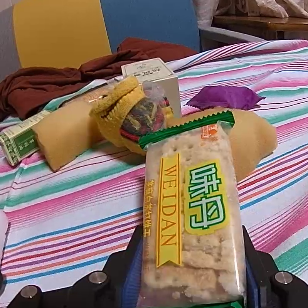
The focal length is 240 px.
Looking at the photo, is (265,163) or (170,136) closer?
(170,136)

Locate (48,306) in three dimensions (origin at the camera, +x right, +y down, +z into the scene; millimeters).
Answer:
(-40, 53, 66)

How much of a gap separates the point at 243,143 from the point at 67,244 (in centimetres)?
13.4

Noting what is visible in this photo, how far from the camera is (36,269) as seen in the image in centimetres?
12.6

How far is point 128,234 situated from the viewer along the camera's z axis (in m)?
0.138

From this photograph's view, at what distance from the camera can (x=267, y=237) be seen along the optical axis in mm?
114

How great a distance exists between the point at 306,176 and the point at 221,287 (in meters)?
0.112

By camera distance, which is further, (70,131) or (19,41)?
(19,41)

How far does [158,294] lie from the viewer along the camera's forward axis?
0.085 metres

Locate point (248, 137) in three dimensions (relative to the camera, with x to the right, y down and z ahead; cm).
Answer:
(6.3, -1.2, 15.2)

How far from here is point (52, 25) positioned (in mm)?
791

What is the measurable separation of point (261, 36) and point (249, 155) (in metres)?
0.897

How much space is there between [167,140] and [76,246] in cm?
8.8

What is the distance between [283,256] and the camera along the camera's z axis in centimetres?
10.0

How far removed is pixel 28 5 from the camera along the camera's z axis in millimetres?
753

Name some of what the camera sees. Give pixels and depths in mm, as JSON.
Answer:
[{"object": "purple packet", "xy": [223, 97], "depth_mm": 212}]

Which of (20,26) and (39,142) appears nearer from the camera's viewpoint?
(39,142)

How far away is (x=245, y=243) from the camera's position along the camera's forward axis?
9.1 centimetres
